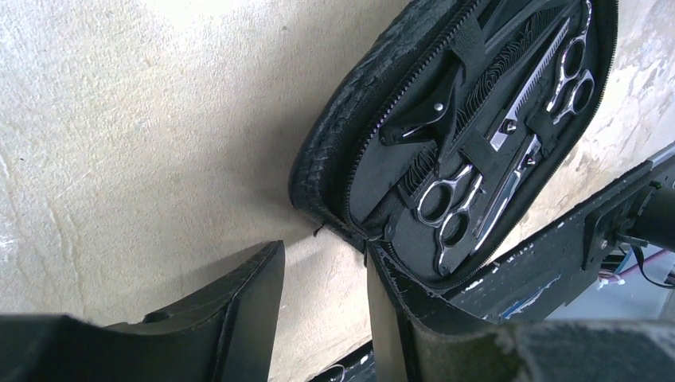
<question>Could you estimate how far the point at (158, 192) is from the camera?
1. 12.1 cm 2. 6.9 cm</question>
<answer>1. 12.1 cm</answer>
<question>From where this photo was taken, how far away is the point at (212, 102)?
1. 53.1 cm 2. 12.0 cm 3. 25.3 cm</question>
<answer>2. 12.0 cm</answer>
<question>What's farther from the viewpoint: the point at (595, 101) or the point at (181, 153)?
1. the point at (595, 101) 2. the point at (181, 153)</question>
<answer>1. the point at (595, 101)</answer>
